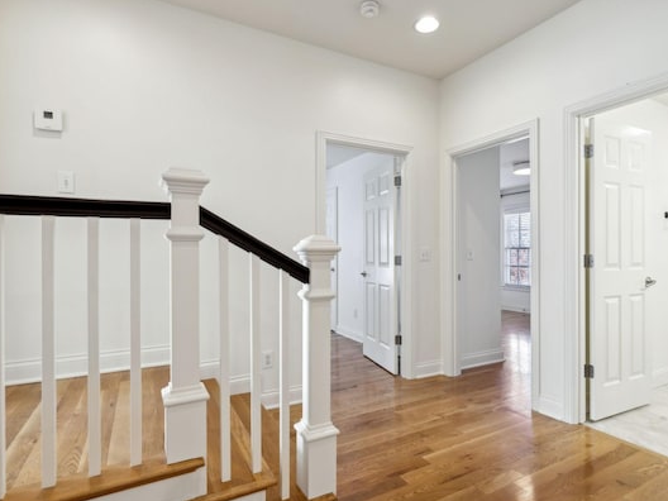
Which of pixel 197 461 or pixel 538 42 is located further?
pixel 538 42

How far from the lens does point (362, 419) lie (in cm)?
262

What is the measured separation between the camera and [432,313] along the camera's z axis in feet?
11.5

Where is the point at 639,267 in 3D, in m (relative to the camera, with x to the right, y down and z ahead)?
(2.25, 0.13, 2.75)

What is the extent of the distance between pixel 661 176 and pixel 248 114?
11.6ft

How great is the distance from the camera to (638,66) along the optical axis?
2.15 m

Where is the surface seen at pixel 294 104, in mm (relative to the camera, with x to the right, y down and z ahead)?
(-296, -1105, 2981)

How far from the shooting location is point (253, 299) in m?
1.47

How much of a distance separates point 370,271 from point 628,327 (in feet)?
7.58

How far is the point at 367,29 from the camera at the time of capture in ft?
9.30

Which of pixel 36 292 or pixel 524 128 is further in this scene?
pixel 524 128

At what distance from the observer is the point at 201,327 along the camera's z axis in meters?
2.61

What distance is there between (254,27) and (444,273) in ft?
8.19

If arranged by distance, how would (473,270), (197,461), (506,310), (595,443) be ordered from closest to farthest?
(197,461) → (595,443) → (473,270) → (506,310)

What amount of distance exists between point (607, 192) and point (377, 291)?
7.05 ft

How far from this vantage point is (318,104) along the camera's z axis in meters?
3.07

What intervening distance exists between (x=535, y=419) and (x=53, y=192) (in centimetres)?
333

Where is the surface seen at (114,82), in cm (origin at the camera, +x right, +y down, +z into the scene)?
(-134, -102, 247)

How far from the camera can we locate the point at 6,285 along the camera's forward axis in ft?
7.37

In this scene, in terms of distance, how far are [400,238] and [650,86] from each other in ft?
6.57

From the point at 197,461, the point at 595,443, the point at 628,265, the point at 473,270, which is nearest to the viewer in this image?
the point at 197,461

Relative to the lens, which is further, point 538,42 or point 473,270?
point 473,270

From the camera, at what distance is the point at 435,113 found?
11.8 ft
